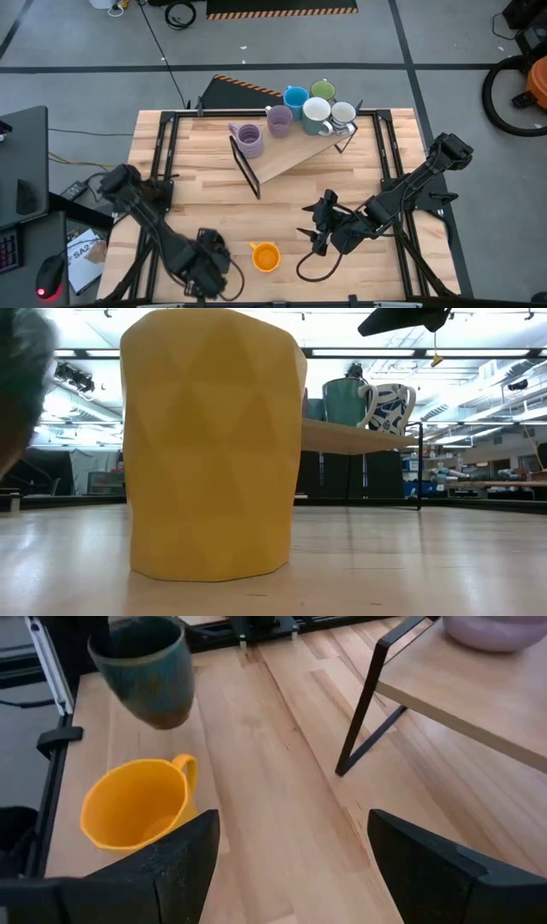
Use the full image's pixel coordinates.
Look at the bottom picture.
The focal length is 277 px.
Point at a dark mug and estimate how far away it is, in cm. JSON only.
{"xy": [146, 668], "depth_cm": 27.3}
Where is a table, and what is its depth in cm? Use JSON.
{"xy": [265, 752], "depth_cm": 38.8}
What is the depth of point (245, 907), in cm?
26.9
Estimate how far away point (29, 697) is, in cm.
47.4
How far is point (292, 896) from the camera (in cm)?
27.5
